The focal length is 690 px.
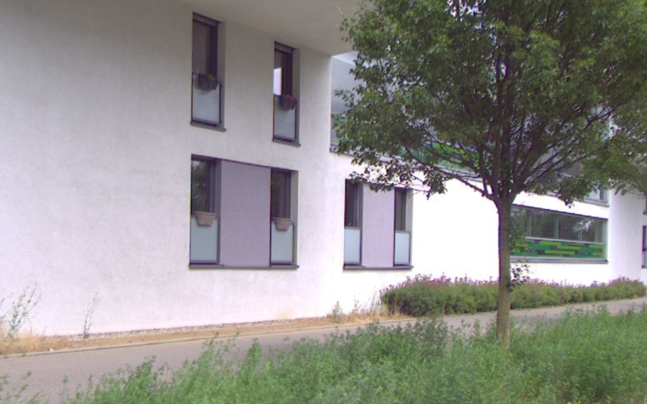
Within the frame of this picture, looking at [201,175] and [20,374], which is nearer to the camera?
[20,374]

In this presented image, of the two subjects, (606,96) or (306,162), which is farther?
(306,162)

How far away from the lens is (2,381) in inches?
296

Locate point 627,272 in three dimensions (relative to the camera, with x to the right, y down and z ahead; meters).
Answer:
(15.20, 3.56, 38.27)

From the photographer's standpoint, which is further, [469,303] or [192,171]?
[469,303]

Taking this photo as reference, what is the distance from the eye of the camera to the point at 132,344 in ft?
35.4

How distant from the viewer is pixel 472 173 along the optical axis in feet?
31.9

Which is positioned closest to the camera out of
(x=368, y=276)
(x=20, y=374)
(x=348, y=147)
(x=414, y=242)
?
(x=20, y=374)

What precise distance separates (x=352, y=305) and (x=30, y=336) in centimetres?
1021

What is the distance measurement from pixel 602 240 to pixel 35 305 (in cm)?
3005

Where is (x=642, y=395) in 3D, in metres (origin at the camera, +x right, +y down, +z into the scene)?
(3.26, 1.95, 7.70)

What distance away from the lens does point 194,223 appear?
14175 mm

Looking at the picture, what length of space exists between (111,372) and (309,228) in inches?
360

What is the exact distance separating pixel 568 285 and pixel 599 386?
2086 cm

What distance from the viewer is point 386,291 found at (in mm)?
18971

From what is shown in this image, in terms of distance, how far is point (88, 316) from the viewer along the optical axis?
11.9m

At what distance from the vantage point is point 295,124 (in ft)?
55.7

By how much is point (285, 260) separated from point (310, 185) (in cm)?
193

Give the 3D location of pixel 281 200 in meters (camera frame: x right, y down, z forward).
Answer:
(-1.07, -0.03, 17.17)

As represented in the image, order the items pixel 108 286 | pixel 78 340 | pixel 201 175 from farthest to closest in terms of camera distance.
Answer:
pixel 201 175 → pixel 108 286 → pixel 78 340

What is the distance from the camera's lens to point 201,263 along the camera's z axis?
14.5m

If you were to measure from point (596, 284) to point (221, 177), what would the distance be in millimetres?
20220

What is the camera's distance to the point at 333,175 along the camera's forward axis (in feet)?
59.4
